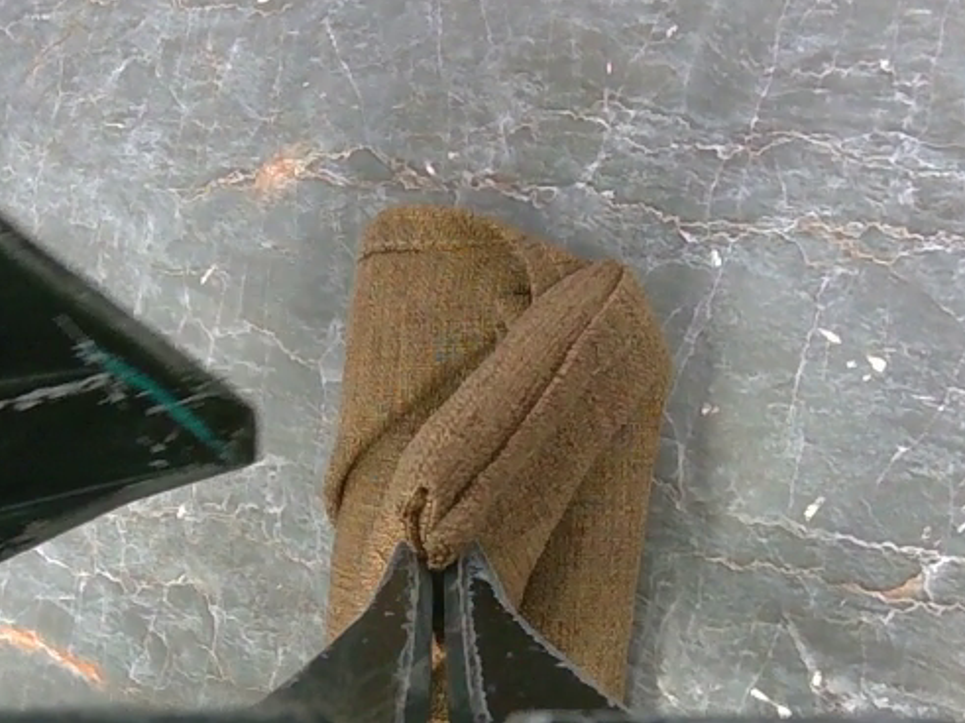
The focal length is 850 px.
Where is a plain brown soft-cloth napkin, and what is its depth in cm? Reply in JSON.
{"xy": [506, 382], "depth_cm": 15.6}
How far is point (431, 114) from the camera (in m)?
0.223
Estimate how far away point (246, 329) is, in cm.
24.9
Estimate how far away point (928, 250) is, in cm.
16.9
